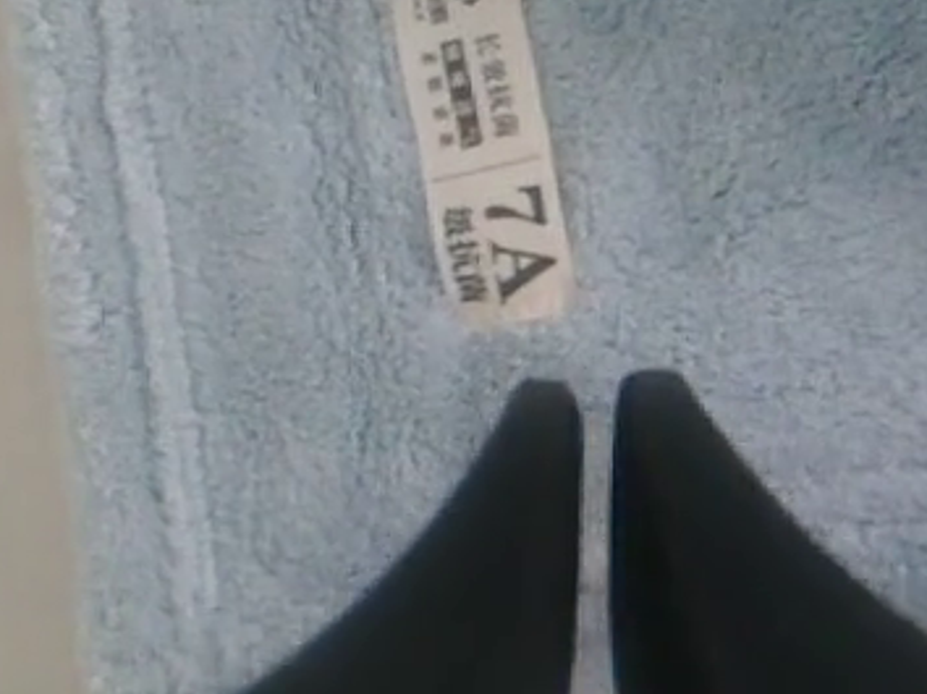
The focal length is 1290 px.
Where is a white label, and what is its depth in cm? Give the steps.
Location: (456, 6)
Edges: (421, 147), (547, 123)
Span in the image = √((547 - 421)² + (147 - 123)²) = 128 px
Actual span ≈ 2.0 cm
Distance from the camera = focal length · actual span / span in the image = 1290 · 2.0 / 128 = 20.2 cm
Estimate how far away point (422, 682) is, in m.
0.067
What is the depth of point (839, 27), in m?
0.186
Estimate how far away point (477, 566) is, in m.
0.081
